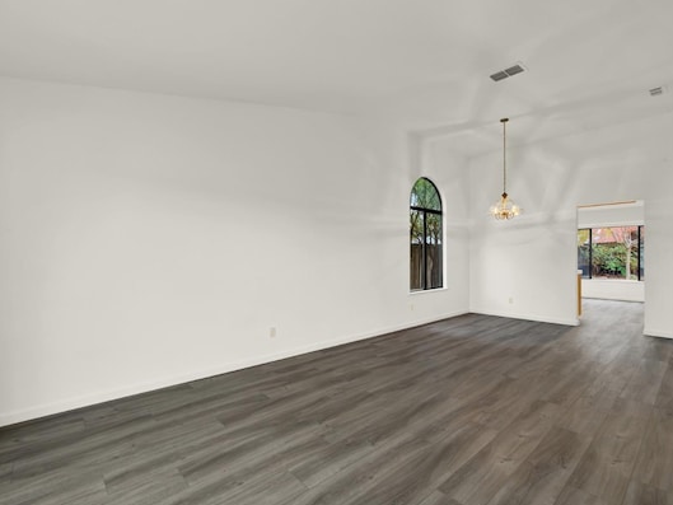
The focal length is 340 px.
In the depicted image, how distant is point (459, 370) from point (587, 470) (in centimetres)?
175

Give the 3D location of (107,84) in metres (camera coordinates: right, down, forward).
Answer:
(-2.10, -1.55, 3.25)

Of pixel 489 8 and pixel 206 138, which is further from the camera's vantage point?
pixel 206 138

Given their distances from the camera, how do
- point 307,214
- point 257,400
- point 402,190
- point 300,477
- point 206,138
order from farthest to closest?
1. point 402,190
2. point 307,214
3. point 206,138
4. point 257,400
5. point 300,477

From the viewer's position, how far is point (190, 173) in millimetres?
3686

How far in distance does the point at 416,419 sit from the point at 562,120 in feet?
16.3

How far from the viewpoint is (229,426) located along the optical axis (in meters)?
2.67

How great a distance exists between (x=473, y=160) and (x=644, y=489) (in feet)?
20.9

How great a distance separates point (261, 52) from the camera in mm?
3011

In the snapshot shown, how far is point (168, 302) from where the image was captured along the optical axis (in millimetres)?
3553

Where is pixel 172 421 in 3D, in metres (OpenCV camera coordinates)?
(-1.33, 1.38, 2.80)

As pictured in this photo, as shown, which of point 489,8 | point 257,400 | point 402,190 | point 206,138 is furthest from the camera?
point 402,190

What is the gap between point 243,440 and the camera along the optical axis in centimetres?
246

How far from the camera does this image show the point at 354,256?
500 centimetres

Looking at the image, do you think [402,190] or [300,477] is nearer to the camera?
[300,477]

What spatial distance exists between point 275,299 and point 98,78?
2.75 meters

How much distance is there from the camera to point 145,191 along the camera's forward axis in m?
3.46

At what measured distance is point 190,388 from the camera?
11.4 ft

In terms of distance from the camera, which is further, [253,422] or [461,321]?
[461,321]

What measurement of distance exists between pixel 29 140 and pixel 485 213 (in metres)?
6.92

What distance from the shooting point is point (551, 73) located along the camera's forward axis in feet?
11.5

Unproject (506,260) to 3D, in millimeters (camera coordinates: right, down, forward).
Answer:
(3460, 160, 6566)

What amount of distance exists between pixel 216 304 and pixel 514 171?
19.5 ft
